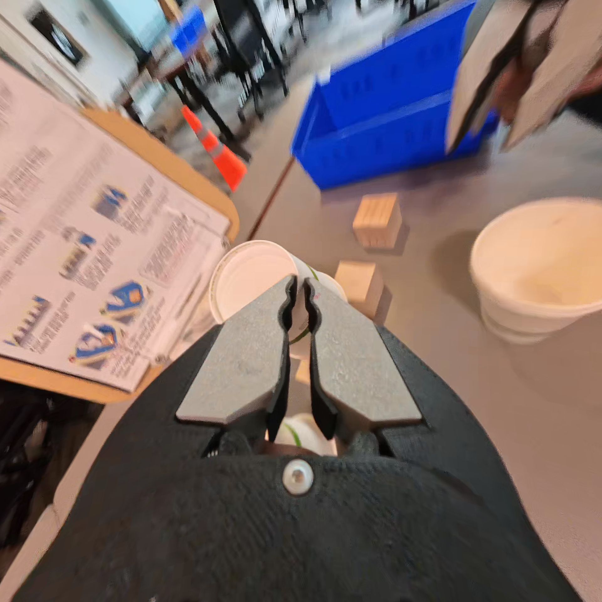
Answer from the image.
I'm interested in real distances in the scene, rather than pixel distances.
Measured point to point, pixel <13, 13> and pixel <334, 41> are 5.6m apart.
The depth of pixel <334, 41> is 2.6m.
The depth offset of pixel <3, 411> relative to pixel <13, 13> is -2.7m.
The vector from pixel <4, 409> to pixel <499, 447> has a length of 2.3m.
